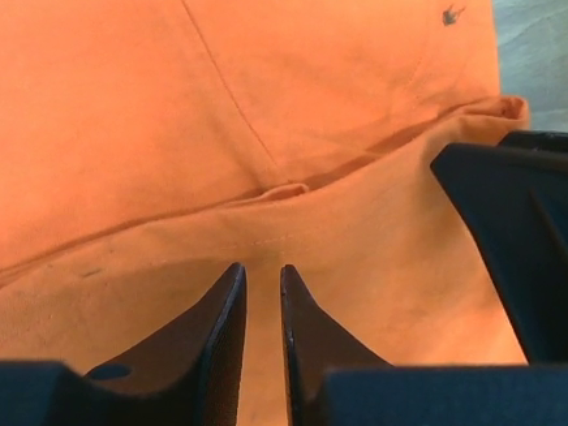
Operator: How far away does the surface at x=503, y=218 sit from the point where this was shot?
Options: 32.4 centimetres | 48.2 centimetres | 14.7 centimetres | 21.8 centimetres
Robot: 14.7 centimetres
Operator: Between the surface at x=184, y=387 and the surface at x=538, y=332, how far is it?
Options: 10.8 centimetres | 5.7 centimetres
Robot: 10.8 centimetres
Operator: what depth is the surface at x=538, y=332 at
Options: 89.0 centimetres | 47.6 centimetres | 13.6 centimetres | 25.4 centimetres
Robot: 13.6 centimetres
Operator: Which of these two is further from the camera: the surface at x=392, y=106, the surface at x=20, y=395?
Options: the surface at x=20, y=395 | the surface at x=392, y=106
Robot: the surface at x=392, y=106
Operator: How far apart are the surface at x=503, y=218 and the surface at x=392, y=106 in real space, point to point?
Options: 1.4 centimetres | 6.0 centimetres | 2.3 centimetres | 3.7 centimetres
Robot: 6.0 centimetres
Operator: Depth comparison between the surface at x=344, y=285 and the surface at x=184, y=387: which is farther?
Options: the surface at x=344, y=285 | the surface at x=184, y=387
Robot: the surface at x=344, y=285
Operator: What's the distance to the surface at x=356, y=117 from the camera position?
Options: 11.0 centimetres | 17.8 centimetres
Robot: 17.8 centimetres
